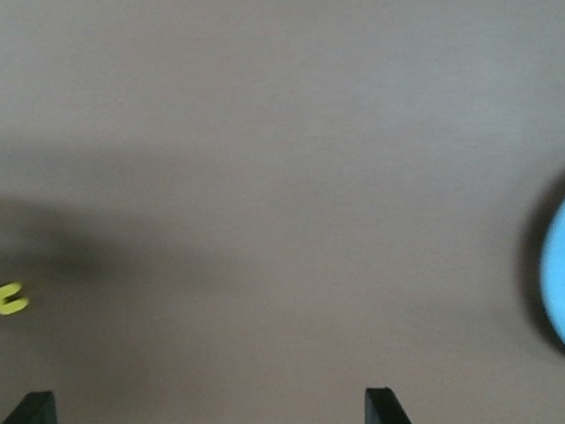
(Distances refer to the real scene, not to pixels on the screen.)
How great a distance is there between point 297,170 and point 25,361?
0.28m

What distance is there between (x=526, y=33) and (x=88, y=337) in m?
0.43

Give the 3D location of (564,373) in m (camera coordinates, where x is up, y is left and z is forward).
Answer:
(-0.138, -0.240, 0.463)

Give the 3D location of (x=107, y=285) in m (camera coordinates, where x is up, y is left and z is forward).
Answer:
(-0.061, 0.147, 0.431)

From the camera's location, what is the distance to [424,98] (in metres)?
0.42

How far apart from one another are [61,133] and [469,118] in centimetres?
32.5

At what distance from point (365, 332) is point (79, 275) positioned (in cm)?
24.5

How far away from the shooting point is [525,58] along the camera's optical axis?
41.9 cm

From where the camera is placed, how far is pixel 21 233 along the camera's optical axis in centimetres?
42.0

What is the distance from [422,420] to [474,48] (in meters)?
0.31

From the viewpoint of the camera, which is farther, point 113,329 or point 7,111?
point 113,329

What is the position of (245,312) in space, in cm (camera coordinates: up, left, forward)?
(-8.4, 3.1, 44.1)

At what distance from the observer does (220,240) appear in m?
0.43

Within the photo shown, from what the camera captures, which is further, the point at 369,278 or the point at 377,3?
the point at 369,278

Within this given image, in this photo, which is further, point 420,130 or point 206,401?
point 206,401

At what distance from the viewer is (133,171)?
41.7cm

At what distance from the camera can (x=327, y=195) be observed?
1.405 ft

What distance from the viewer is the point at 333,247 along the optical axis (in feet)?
1.43

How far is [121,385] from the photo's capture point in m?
0.45

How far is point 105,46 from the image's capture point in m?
0.40

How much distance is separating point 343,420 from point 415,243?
0.550 feet
